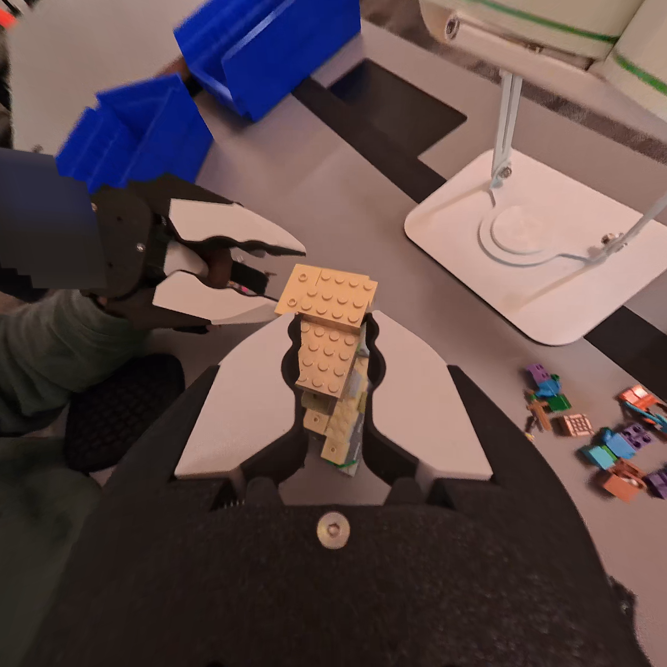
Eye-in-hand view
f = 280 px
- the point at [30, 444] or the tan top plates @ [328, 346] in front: tan top plates @ [328, 346]
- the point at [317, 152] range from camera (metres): 0.449
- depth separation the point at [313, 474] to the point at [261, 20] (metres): 0.278
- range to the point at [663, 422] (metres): 0.209
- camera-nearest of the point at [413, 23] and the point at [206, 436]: point at [206, 436]
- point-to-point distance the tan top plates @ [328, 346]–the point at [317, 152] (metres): 0.432
